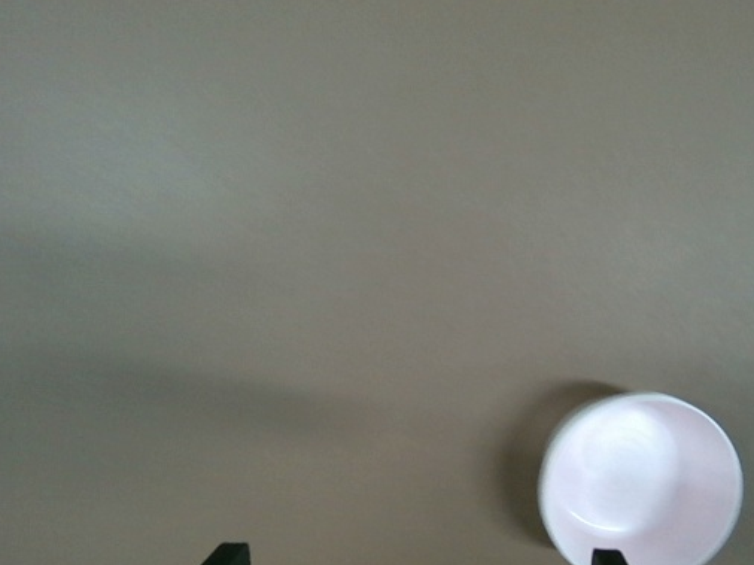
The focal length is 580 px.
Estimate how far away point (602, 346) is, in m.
0.37
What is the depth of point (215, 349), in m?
0.36
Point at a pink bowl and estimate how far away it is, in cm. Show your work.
Pixel: (641, 488)
Edges: (541, 466), (739, 508)
Size in pixels = sqrt((739 - 541)^2 + (508 - 466)^2) = 202 px
True size: about 12.3 cm
Depth = focal length * true size / size in pixels = 580 * 12.3 / 202 = 35.3 cm
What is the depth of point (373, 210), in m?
0.35
